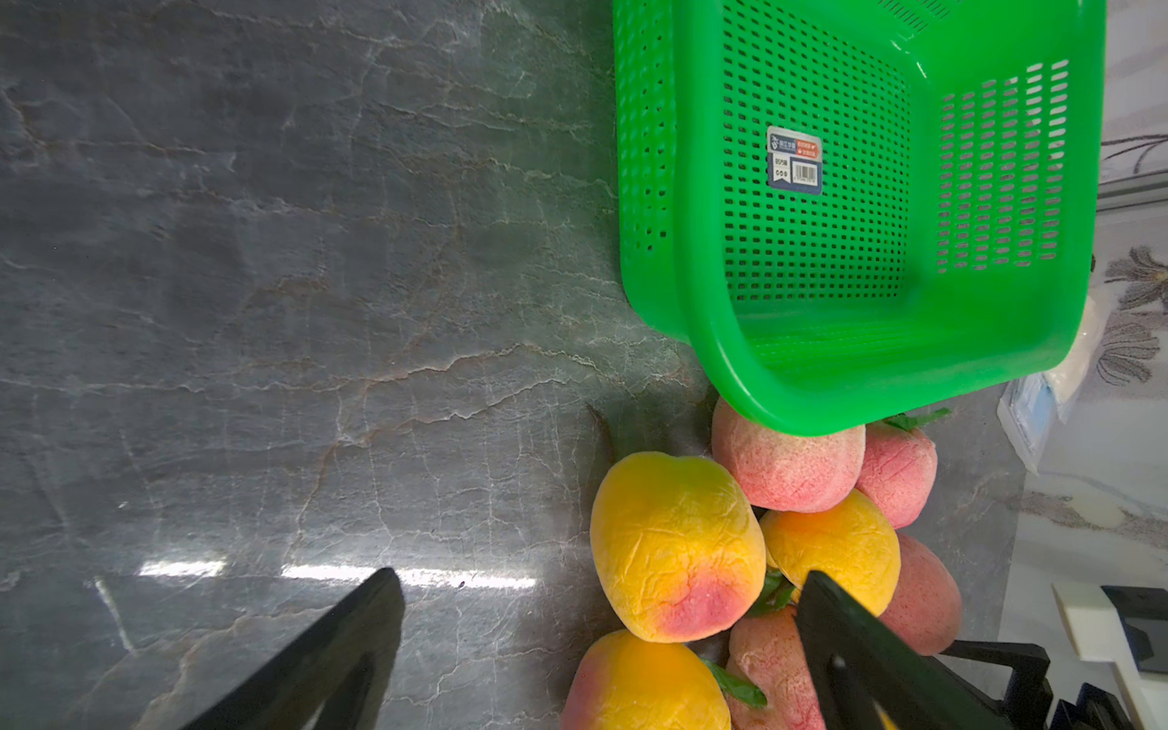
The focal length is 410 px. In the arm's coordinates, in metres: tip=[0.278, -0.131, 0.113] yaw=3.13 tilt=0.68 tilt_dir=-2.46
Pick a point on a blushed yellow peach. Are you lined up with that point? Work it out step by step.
Blushed yellow peach: pixel (676, 543)
Spot straight below the gripper: (472, 470)
Gap right in the picture: about 0.061 m
Gap up in the picture: about -0.020 m
Picture right, in the arm's axes = (cos(yaw), sin(yaw)) = (cos(3.13), sin(3.13)) = (-1.000, 0.012)
Picture up, in the arm's axes = (-sin(yaw), cos(yaw)) = (-0.012, -1.000)
Move = gap right * picture right + gap up * picture up = 0.061 * (-1.000, 0.012) + (-0.020) * (-0.012, -1.000) = (-0.061, 0.021) m
New position = tip + move = (0.278, -0.131) + (-0.061, 0.021) = (0.217, -0.110) m
Length of the move = sqrt((-0.061)^2 + 0.021^2) = 0.065 m
Lined up (within 0.02 m)? 0.065 >= 0.02, so no
